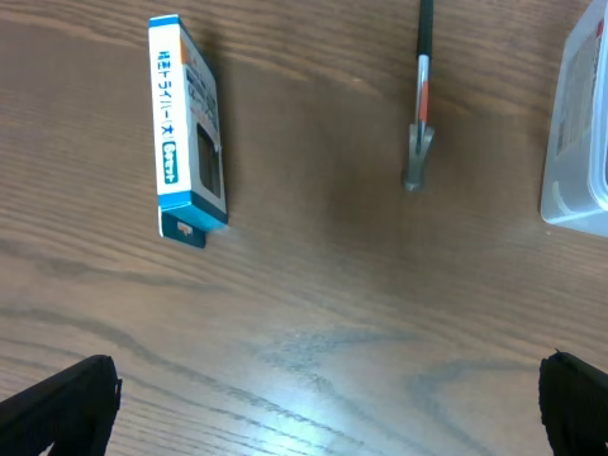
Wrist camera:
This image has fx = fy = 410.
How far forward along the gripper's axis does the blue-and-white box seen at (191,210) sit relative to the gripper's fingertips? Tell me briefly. About 17 centimeters along the axis.
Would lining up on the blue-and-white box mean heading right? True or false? False.
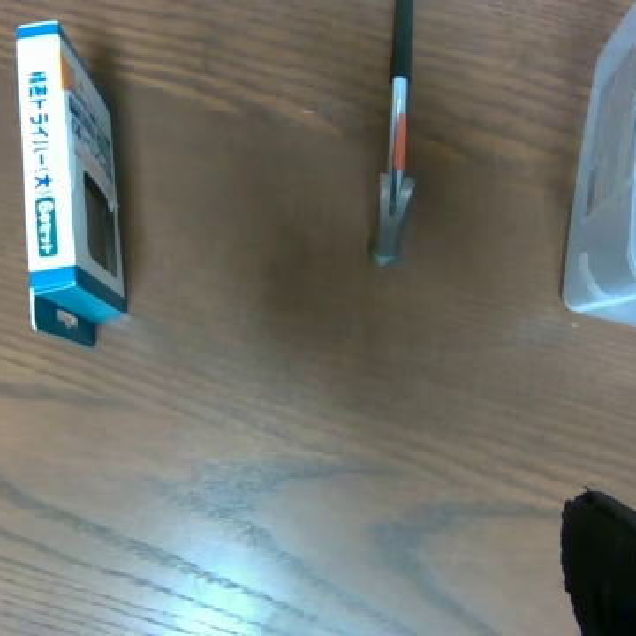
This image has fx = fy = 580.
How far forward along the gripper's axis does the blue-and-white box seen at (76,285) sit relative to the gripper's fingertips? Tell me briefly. About 16 centimeters along the axis.
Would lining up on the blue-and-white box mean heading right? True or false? False.
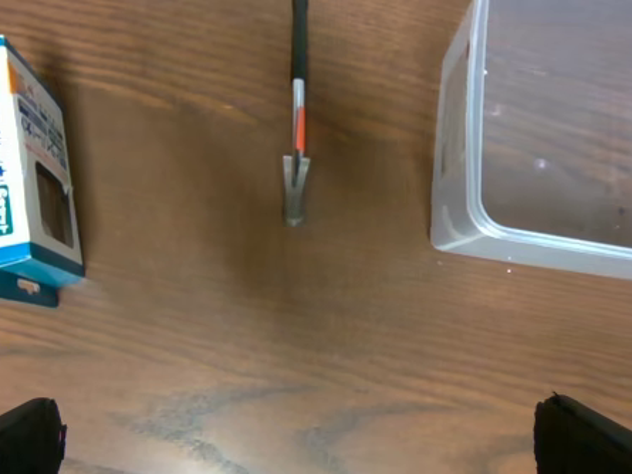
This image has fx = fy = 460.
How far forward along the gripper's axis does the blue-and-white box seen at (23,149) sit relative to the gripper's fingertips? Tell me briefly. About 18 centimeters along the axis.
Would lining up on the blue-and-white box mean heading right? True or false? False.
